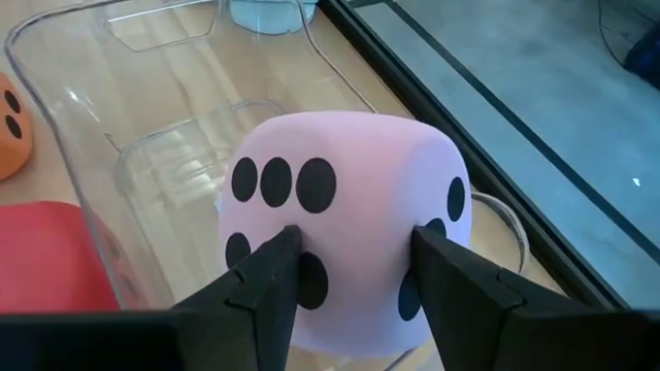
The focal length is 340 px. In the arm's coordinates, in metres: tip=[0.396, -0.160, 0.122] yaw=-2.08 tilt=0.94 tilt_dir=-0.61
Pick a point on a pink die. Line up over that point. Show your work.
Pink die: at (354, 175)
Where the gripper would land: (360, 241)
Offset right in the picture ≈ -0.005 m
Offset up in the picture ≈ 0.012 m
Picture right, in the arm's axes = (cos(yaw), sin(yaw)) = (cos(-2.08), sin(-2.08)) = (-0.487, -0.873)
Picture up, in the arm's axes = (-sin(yaw), cos(yaw)) = (0.873, -0.487)
Move = offset right × picture right + offset up × picture up = -0.005 × (-0.487, -0.873) + 0.012 × (0.873, -0.487) = (0.013, -0.001) m
Target = tip + move = (0.396, -0.160) + (0.013, -0.001) = (0.409, -0.161) m
Distance to move = √(0.013² + (-0.001)²) = 0.013 m
Lined up before moving (within 0.02 m)? 0.013 < 0.02, so yes
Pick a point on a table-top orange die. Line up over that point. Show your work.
Table-top orange die: at (19, 158)
Where the gripper would land: (360, 241)
Offset right in the picture ≈ -0.212 m
Offset up in the picture ≈ 0.096 m
Picture right, in the arm's axes = (cos(yaw), sin(yaw)) = (cos(-2.08), sin(-2.08)) = (-0.487, -0.873)
Picture up, in the arm's axes = (-sin(yaw), cos(yaw)) = (0.873, -0.487)
Move = offset right × picture right + offset up × picture up = -0.212 × (-0.487, -0.873) + 0.096 × (0.873, -0.487) = (0.187, 0.138) m
Target = tip + move = (0.396, -0.160) + (0.187, 0.138) = (0.583, -0.022) m
Distance to move = √(0.187² + 0.138²) = 0.232 m
Lined up before moving (within 0.02 m)? 0.232 ≥ 0.02, so no
